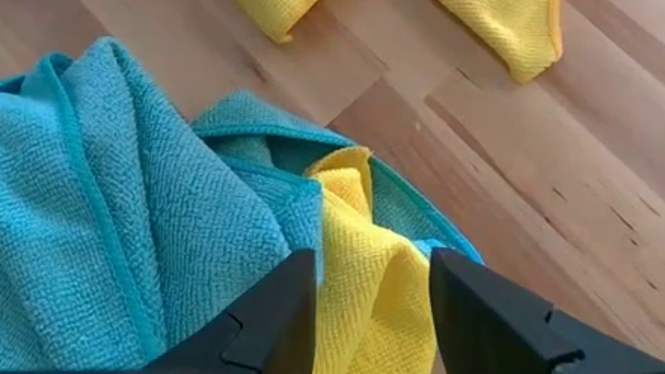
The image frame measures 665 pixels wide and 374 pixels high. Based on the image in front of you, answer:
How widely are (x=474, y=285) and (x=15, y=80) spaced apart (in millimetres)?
192

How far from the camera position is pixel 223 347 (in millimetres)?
63

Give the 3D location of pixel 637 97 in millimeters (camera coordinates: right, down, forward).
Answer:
(145, -43, 229)

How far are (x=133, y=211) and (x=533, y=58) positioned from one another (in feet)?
0.605

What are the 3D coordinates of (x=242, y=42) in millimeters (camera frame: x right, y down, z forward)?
(-44, -71, 239)

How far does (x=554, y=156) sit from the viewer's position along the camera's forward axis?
0.734 ft

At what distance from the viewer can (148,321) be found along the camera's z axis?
0.148 m

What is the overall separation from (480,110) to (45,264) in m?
0.186

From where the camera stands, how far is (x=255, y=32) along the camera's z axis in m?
0.240

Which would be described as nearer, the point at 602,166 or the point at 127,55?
the point at 127,55

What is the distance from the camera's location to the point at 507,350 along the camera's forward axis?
7.0 centimetres

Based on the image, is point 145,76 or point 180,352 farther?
point 145,76

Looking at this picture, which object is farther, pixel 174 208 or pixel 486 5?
pixel 486 5

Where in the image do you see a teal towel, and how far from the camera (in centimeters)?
[39,228], 15.3 centimeters

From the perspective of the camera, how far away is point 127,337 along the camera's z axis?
0.145 meters

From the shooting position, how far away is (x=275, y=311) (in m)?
0.073

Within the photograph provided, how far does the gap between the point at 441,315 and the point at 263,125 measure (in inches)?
5.13

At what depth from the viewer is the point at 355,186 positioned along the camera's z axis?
19.7 cm
